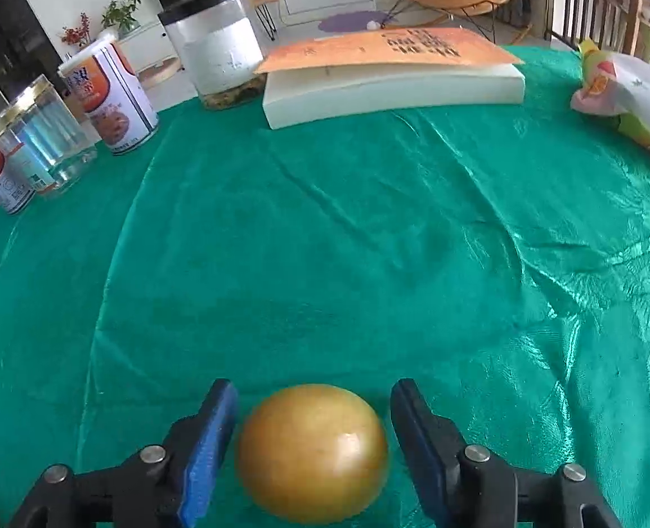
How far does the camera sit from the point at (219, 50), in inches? 9.7 in.
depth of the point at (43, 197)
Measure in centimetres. 31.2 cm.
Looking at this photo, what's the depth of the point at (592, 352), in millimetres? 115 mm.
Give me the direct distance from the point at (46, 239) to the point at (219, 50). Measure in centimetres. 23.6 cm.
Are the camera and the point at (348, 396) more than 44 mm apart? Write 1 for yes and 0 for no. 1
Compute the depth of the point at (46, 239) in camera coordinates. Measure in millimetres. 253 mm.
